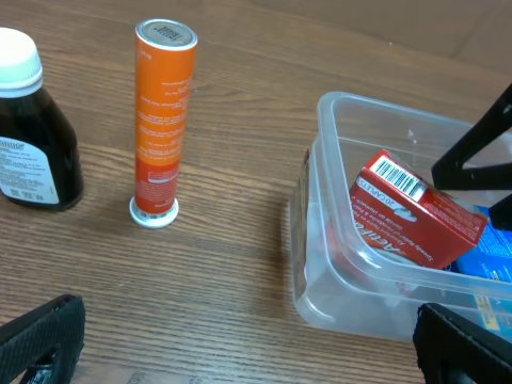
Prompt: Which object has the larger distance to the gripper's fingertips, the container seen at (x=362, y=291) or the orange tube?
A: the orange tube
B: the container
Response: A

Prompt: Is the dark brown bottle found to the left or right of the red box seen at (x=414, y=224) in this wrist-cam image?
A: right
B: left
Response: B

Prompt: To head to the dark brown bottle, should the orange tube move down or up in the image?
A: down
B: up
Response: A

